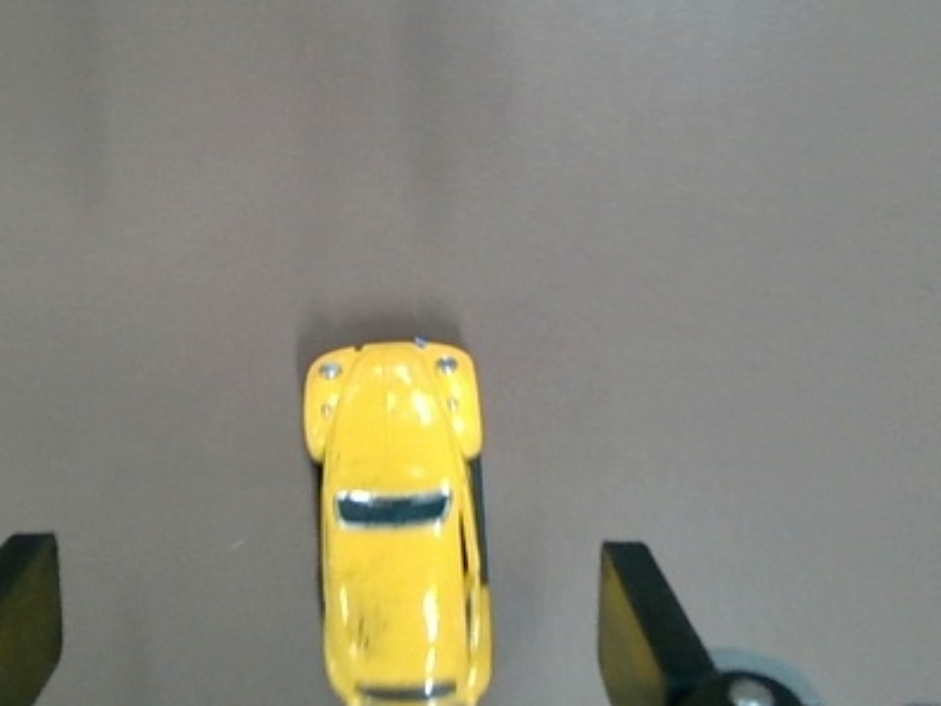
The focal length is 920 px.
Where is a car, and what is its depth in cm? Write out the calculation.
Location: (398, 559)
Opposite edges: (322, 539), (481, 530)
Size in the image = sqrt((481 - 322)^2 + (539 - 530)^2) = 159 px
Real size: about 4.1 cm
Distance from the camera = focal length * real size / size in the image = 920 * 4.1 / 159 = 23.7 cm
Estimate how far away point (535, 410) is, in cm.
26.0
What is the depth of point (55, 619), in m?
0.150
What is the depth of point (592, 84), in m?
0.254
